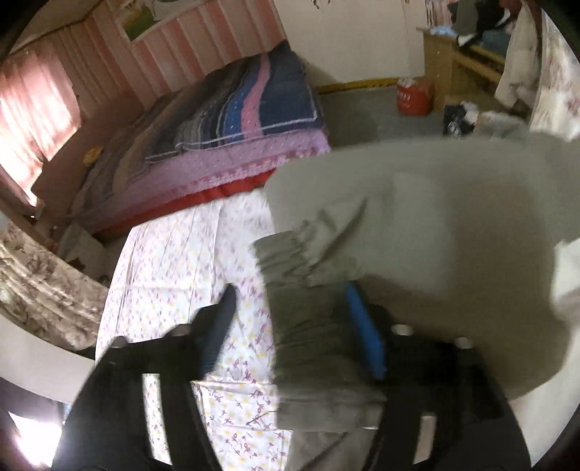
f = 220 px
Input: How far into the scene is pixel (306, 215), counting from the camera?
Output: I'd say 14.4 centimeters.
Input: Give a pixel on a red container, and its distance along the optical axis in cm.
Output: (413, 96), 127.4 centimeters
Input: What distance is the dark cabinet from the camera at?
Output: I can't answer that: there isn't a dark cabinet in the photo.
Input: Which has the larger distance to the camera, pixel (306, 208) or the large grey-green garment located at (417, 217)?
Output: Pixel (306, 208) is the farther one.
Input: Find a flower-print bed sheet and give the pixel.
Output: (174, 261)
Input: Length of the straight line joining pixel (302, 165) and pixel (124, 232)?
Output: Looks like 178.6 centimeters.
